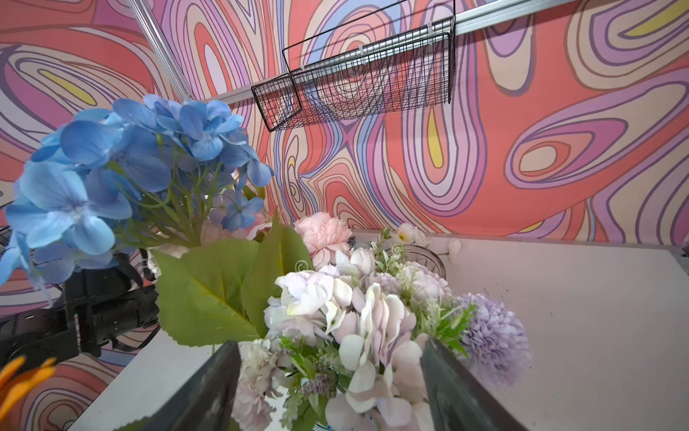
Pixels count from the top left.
**Which is the closer of the two, the spot at pixel (546, 200) or the blue hydrangea at (111, 179)?**
blue hydrangea at (111, 179)

**Give the depth of the spot at pixel (94, 28) relative to the camera. Measure in cm. Leave out the unit.**
62.0

**From this vantage point, how far off is the spot at pixel (547, 359) in cm? Leave out the unit.**
38.4

